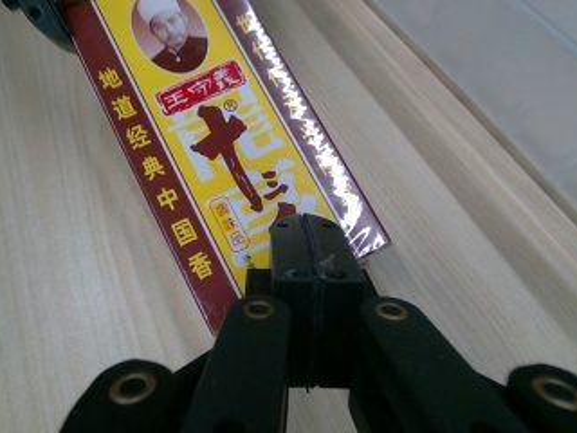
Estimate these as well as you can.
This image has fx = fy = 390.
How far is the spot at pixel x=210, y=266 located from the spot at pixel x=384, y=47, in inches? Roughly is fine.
6
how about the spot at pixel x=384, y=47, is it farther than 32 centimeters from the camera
No.
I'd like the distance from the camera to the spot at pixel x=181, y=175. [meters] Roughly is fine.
0.12
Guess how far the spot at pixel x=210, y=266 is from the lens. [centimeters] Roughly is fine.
10
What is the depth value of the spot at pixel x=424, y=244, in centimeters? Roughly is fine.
14
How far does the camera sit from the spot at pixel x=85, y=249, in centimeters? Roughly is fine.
14
